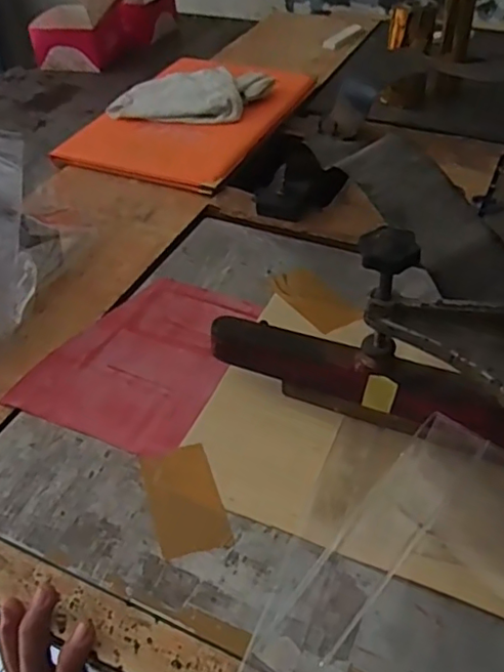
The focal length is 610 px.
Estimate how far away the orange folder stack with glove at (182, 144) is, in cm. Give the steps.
Edges: (51, 156), (314, 82)
Real size ≈ 37.1 cm
Size in pixels = √((314 - 51)² + (156 - 82)²) = 273 px
Distance from the camera = focal length · real size / size in pixels = 610 · 37.1 / 273 = 82.9 cm
